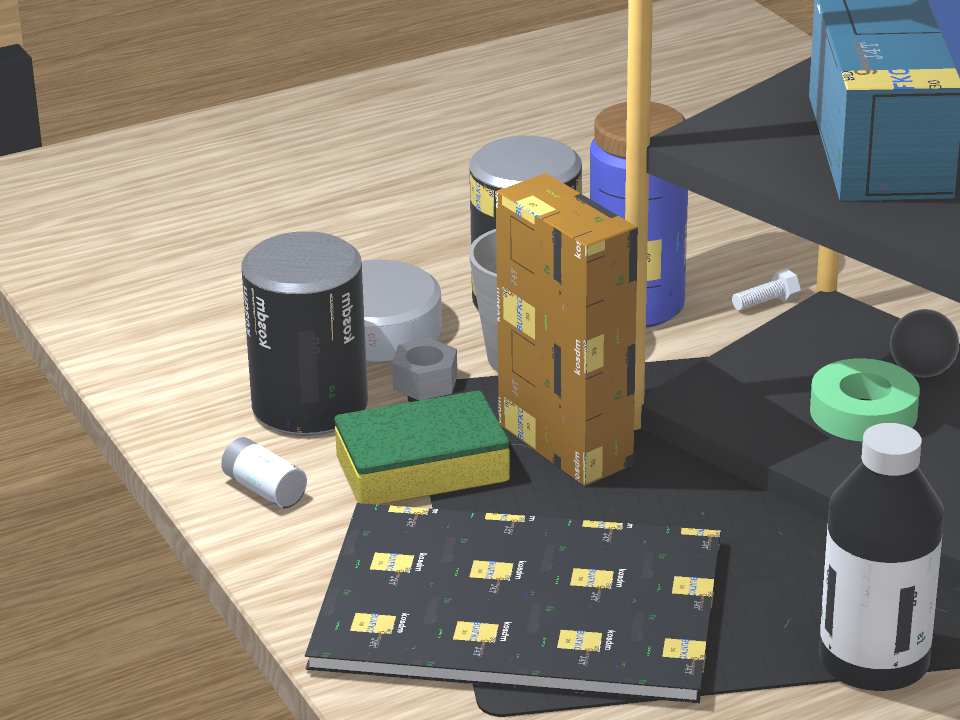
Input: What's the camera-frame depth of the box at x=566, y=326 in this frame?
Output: 4.9 ft
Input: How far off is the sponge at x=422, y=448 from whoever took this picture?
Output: 5.0 ft
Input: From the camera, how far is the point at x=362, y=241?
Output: 5.9 ft
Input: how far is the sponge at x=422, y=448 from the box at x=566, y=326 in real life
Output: 0.4 ft
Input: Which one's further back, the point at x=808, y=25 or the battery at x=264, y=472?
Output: The point at x=808, y=25
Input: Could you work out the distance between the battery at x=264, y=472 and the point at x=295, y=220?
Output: 1.2 ft
